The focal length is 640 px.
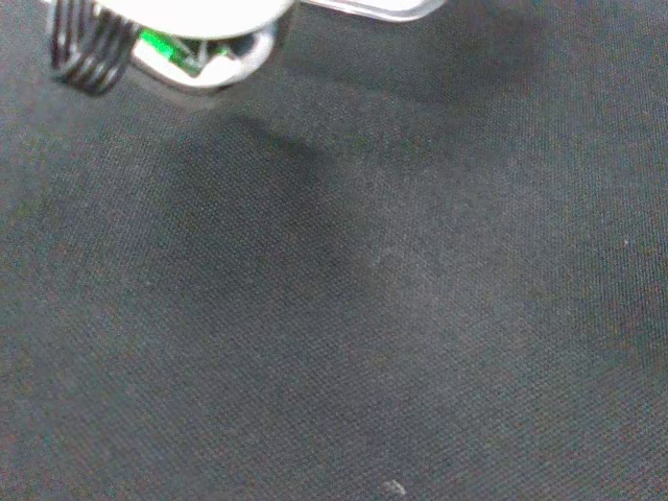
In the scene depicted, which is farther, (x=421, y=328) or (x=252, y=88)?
(x=252, y=88)

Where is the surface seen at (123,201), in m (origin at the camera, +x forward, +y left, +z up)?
(0.123, 0.041, 0.010)

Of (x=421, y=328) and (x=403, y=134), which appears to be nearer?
(x=421, y=328)

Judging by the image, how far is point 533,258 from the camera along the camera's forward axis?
0.127 metres

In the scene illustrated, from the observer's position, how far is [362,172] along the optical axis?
0.132 m

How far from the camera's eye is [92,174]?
12.5 cm

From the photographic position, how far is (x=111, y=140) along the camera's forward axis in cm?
12.9

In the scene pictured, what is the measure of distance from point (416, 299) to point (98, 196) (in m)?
0.064

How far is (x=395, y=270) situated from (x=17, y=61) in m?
0.091

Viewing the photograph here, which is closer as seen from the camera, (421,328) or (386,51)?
(421,328)

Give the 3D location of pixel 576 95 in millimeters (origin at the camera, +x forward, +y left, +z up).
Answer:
(150, -56, 36)

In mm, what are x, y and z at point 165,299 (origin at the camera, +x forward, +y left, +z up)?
(115, 31, -9)

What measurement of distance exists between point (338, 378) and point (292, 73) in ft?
0.231

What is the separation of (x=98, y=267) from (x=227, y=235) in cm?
2.4

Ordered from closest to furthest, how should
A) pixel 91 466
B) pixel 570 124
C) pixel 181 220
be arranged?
pixel 91 466
pixel 181 220
pixel 570 124

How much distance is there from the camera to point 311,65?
0.475ft

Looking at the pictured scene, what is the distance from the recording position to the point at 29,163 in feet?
0.409

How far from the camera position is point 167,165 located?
128mm

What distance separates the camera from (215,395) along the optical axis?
10.8cm

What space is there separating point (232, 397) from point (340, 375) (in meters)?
0.019

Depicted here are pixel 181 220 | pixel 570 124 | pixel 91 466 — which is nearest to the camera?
pixel 91 466

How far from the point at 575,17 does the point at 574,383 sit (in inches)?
3.81

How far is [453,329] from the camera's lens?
0.388ft
